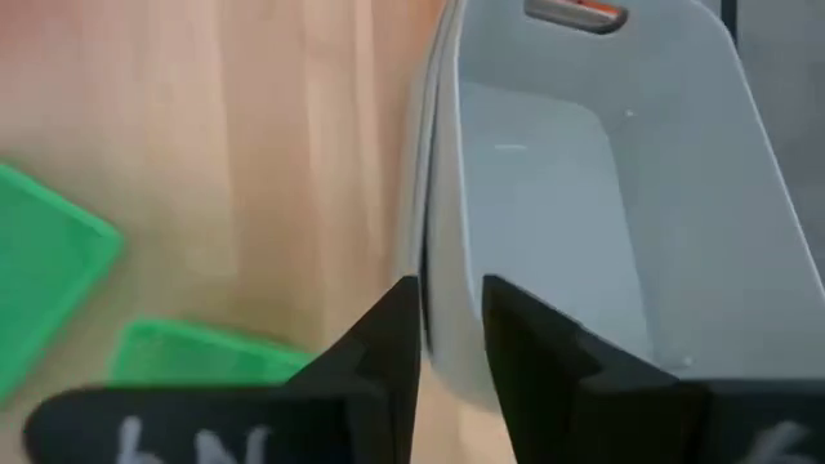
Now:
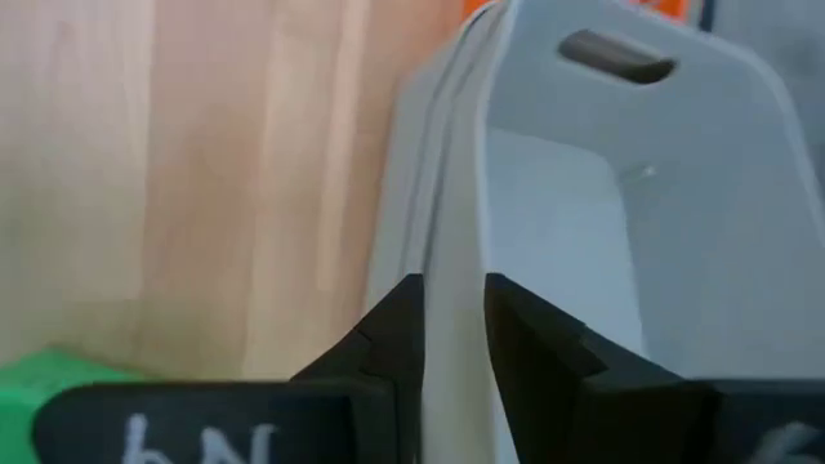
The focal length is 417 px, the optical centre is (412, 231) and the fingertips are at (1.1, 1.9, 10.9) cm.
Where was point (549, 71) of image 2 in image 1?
[516, 27]
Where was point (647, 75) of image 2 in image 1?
[605, 30]
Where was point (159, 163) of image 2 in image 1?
[237, 177]
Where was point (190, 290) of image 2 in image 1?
[272, 269]
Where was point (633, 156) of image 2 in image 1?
[611, 103]
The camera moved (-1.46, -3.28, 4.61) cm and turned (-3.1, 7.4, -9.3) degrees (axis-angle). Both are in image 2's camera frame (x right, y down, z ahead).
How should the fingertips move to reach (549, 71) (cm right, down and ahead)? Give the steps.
Match in image 1: (516, 27)
Lens distortion: small
Corrected for the turn = (516, 27) rotated by (3.1, -7.4, 9.3) degrees = (496, 20)
Disparity in x = 496 - 549 = -53 px
Pixels from centre = 496 - 412 = 84 px
Depth = (focal length * move right - pixels from centre * move ahead) / disparity = (417 * (-1.46) - 84 * 4.61) / (-53) = (-608.82 - 387.24) / (-53) = -996.06 / (-53) = 18.8 cm
Right of the camera ≈ 6.3 cm
Down from the camera ≈ -7.3 cm
From the fingertips = (right, down, depth) - fingertips = (6.3, -7.3, 18.8) - (1.1, 1.9, 10.9) = (5.2, -9.2, 7.9) cm
Between the fingers? no
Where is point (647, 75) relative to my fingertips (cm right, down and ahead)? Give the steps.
Match in image 1: (605, 30)
Lens distortion: small
Corrected for the turn = (605, 30) rotated by (3.1, -7.4, 9.3) degrees = (577, 42)
Disparity in x = 577 - 647 = -70 px
Pixels from centre = 577 - 412 = 165 px
Depth = (focal length * move right - pixels from centre * move ahead) / disparity = (417 * (-1.46) - 165 * 4.61) / (-70) = (-608.82 - 760.65) / (-70) = -1369.47 / (-70) = 19.6 cm
Right of the camera ≈ 11.2 cm
Down from the camera ≈ -7.4 cm
From the fingertips = (right, down, depth) - fingertips = (11.2, -7.4, 19.6) - (1.1, 1.9, 10.9) = (10.1, -9.3, 8.7) cm
Between the fingers? no
